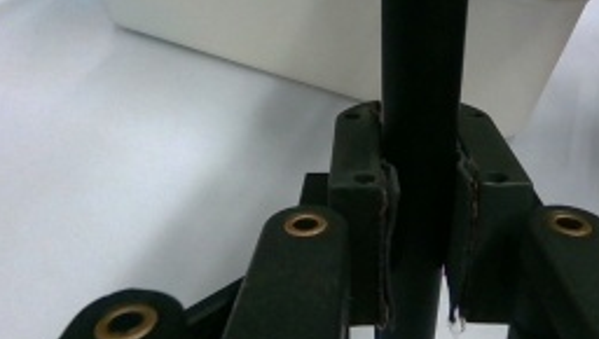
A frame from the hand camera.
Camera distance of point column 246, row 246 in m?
It's roughly 0.233 m from the lens.

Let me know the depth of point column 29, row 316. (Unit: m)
I'd estimate 0.219 m.

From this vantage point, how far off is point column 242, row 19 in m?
About 0.272 m.

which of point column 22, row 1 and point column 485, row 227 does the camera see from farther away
That's point column 22, row 1.

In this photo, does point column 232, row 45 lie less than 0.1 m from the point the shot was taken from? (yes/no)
no

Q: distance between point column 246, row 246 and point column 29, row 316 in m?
Approximately 0.087 m.

